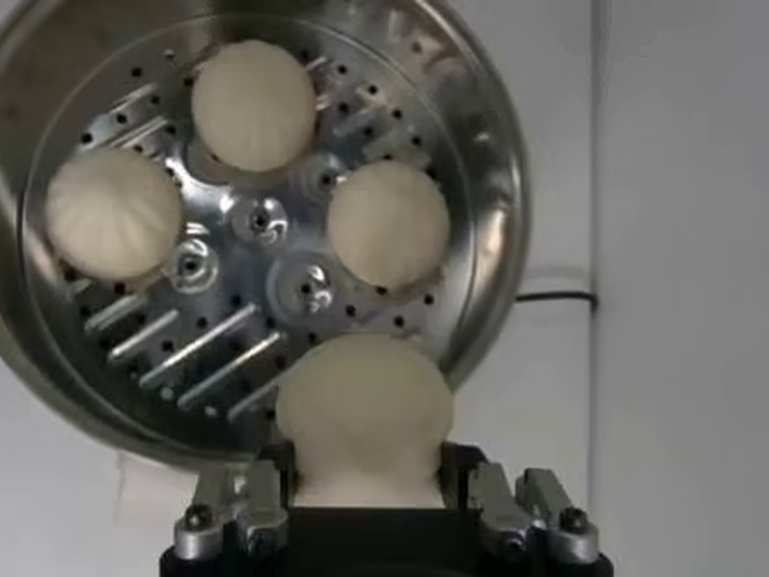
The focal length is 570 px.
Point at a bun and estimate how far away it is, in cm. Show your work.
Position in the image: (363, 415)
Edge pixels: (277, 420), (453, 420)
Size in pixels = 453 - 277 = 176 px
True size ≈ 7.2 cm
Distance = focal length × true size / size in pixels = 570 × 7.2 / 176 = 23.3 cm
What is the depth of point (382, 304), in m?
0.357
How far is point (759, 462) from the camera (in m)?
0.344
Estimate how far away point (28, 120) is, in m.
0.328
